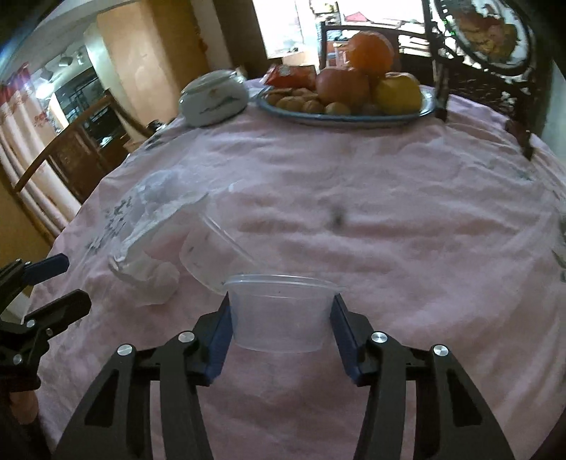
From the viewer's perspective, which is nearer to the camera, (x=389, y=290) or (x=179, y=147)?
(x=389, y=290)

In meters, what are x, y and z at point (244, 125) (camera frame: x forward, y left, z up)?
(0.291, 0.060, 0.174)

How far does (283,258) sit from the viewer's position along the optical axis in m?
0.15

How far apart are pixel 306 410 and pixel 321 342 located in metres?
0.04

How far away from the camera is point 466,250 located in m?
0.12

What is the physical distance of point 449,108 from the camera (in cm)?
25.8

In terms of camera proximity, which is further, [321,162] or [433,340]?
[321,162]

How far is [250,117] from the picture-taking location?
309 mm

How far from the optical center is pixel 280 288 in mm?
98

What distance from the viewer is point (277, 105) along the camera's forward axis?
0.28 meters

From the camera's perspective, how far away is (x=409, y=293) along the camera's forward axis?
0.11 m

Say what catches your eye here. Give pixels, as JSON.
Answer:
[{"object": "clear round plastic cup", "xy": [281, 315]}]

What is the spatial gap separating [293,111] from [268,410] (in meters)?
0.32

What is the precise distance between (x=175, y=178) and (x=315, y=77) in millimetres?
300

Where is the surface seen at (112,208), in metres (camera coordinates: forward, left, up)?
(0.236, 0.244, 0.045)

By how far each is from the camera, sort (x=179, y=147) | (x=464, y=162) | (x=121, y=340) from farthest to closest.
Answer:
(x=179, y=147) → (x=464, y=162) → (x=121, y=340)

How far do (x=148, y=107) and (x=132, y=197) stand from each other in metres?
1.78

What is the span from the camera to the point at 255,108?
330mm
